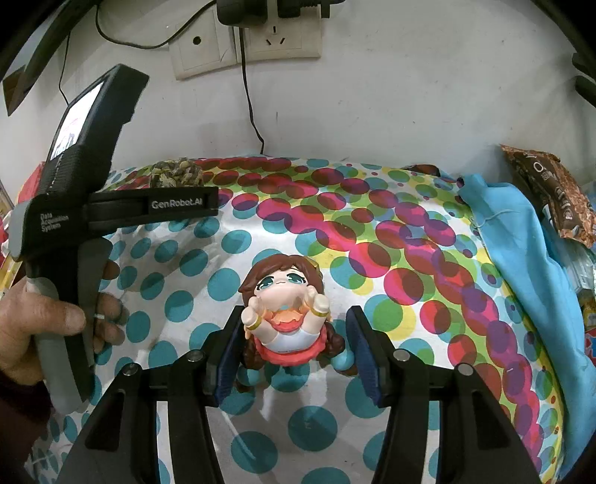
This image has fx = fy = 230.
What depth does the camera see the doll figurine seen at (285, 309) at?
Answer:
Approx. 0.094 m.
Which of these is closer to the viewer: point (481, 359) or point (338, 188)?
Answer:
Point (481, 359).
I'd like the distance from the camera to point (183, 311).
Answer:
Approx. 0.135 m.
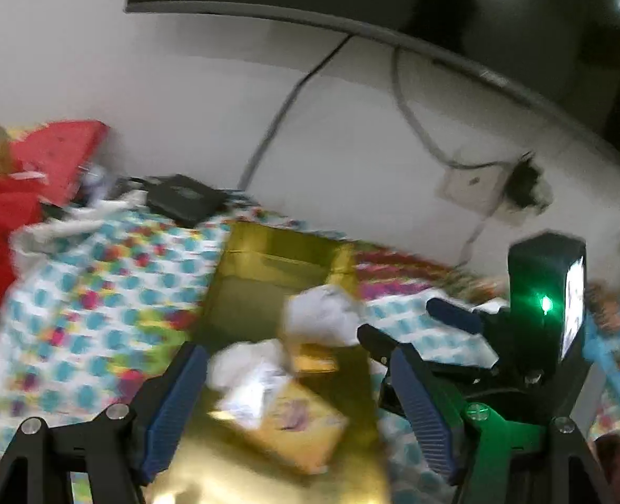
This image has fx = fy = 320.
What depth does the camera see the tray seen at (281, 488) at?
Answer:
Approx. 0.200 m.
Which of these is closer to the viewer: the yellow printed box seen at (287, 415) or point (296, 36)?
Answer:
The yellow printed box seen at (287, 415).
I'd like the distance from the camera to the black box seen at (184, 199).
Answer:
Approx. 0.460 m.
